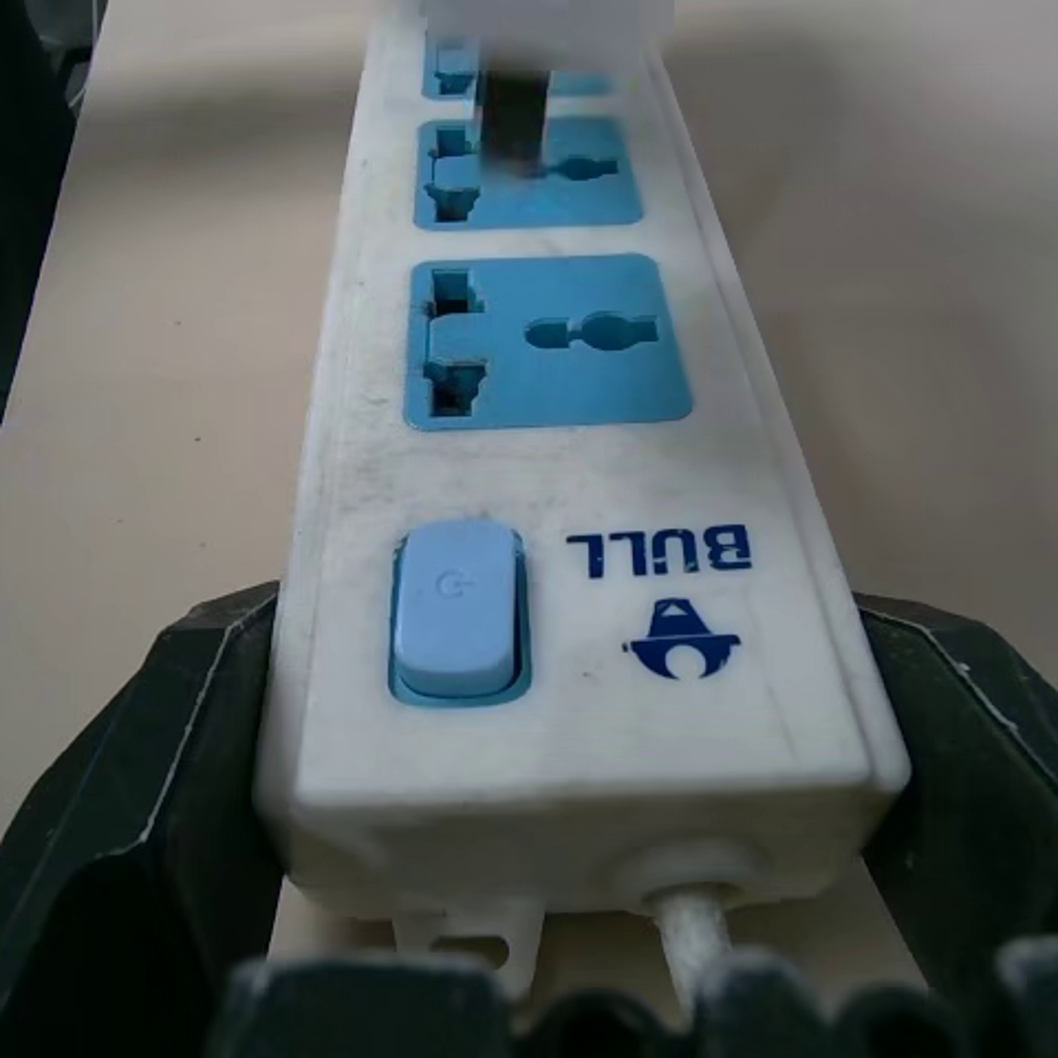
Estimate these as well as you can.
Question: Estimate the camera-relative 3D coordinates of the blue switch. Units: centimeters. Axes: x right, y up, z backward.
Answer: (-0.3, -0.6, -7.8)

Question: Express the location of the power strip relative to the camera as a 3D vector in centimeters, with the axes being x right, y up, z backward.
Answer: (0.8, -1.3, -7.5)

